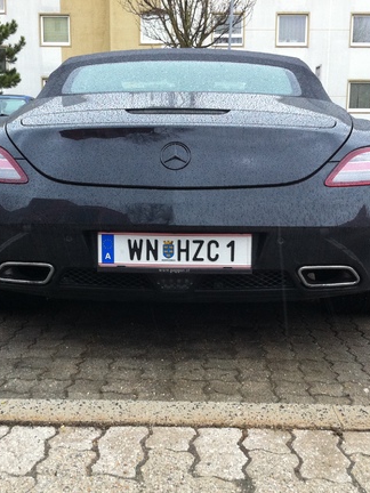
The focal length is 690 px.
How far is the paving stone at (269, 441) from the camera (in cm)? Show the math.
Endpoints: (242, 444), (288, 447)
Real size ≈ 15.4 cm
Size in the image = √((288 − 242)² + (447 − 444)²) = 46 px
Depth = focal length × real size / size in the image = 690 × 15.4 / 46 = 231.0 cm
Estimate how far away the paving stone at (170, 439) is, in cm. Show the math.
Endpoints: (146, 439), (192, 439)
Real size ≈ 15.2 cm
Size in the image = 192 − 146 = 46 px
Depth = focal length × real size / size in the image = 690 × 15.2 / 46 = 228.0 cm
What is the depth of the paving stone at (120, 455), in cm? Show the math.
Endpoints: (92, 472), (147, 428)
Real size ≈ 22.5 cm
Size in the image = √((147 − 92)² + (472 − 428)²) = 70 px
Depth = focal length × real size / size in the image = 690 × 22.5 / 70 = 221.8 cm
